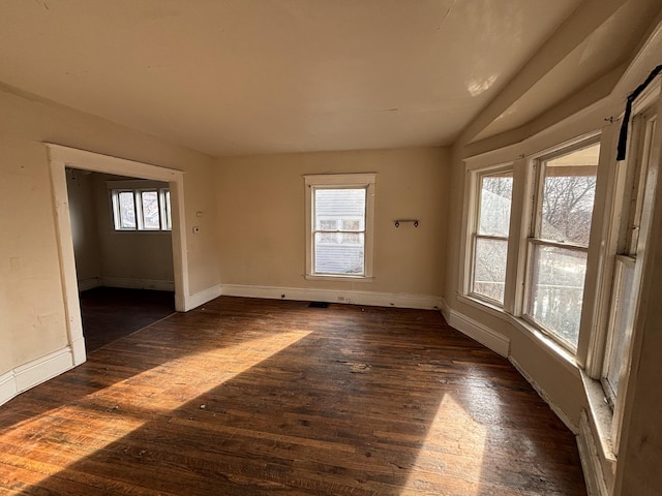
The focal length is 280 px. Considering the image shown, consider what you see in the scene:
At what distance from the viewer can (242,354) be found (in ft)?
9.64

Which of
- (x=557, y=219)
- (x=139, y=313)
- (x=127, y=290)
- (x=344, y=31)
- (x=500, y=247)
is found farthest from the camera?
(x=127, y=290)

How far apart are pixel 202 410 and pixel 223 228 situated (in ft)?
11.2

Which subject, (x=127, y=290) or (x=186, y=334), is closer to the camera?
(x=186, y=334)

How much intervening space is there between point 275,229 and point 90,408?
3.19 meters

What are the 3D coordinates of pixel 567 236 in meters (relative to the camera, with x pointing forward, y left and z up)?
(2.15, -1.82, 0.09)

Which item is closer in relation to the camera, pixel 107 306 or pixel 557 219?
pixel 557 219

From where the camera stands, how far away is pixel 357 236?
4.54m

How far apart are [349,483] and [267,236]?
3.82m

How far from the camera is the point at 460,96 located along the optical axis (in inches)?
91.7

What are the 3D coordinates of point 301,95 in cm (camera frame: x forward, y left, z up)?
(232, 24, 127)

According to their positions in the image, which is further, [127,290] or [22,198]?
[127,290]

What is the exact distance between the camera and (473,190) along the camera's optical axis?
3.35 meters

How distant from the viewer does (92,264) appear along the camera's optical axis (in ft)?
18.2

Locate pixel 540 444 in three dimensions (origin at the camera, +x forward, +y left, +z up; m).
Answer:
(1.76, -1.32, -1.24)

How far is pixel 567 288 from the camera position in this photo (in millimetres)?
2145

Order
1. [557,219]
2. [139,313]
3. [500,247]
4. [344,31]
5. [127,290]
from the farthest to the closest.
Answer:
[127,290] > [139,313] > [500,247] > [557,219] > [344,31]

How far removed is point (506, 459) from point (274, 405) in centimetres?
155

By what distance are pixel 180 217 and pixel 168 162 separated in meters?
0.76

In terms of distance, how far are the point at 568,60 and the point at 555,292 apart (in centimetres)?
167

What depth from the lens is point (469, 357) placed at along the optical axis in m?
2.87

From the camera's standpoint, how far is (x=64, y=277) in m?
2.61

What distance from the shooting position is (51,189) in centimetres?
247
